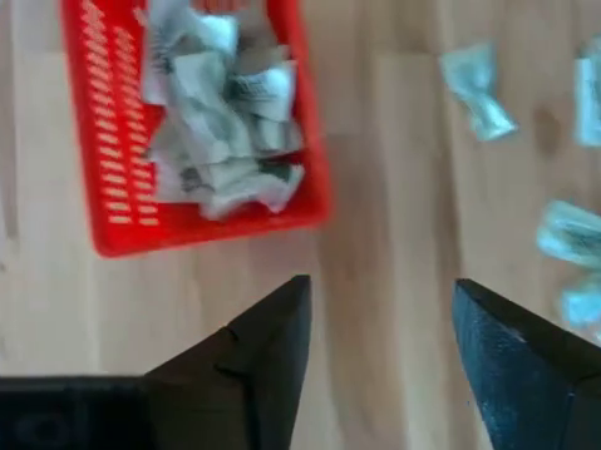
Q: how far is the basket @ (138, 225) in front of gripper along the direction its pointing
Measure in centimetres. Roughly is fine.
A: 10 centimetres
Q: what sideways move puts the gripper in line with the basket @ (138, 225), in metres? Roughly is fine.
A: left 0.12 metres
